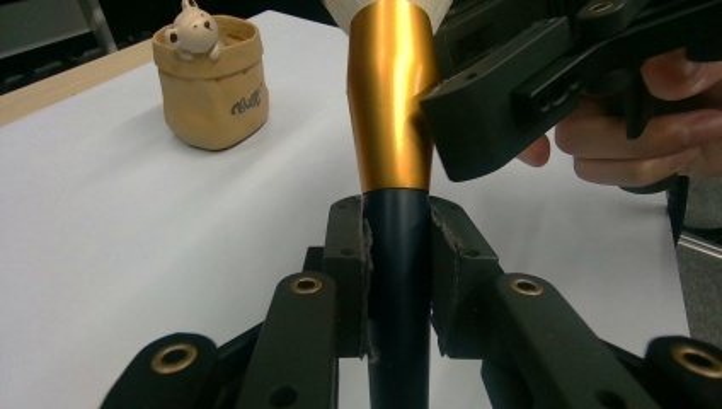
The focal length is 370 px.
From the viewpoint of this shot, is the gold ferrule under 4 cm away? No.
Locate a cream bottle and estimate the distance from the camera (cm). No cream bottle visible.
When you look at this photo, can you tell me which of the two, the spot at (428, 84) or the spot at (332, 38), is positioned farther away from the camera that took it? The spot at (332, 38).
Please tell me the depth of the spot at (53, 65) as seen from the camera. 147 cm.
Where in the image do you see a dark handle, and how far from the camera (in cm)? (397, 282), 8 cm
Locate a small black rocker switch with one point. Small black rocker switch not found.
